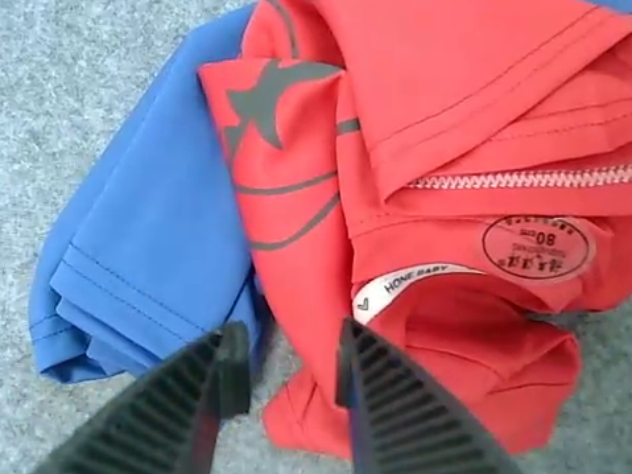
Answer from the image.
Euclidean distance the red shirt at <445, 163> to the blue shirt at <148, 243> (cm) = 9.7
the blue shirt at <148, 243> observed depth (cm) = 19.3
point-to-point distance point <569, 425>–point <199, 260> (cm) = 16.3
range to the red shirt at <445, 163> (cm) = 18.1
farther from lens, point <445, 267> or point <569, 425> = point <569, 425>
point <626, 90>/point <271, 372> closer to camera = point <626, 90>
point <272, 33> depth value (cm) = 19.3
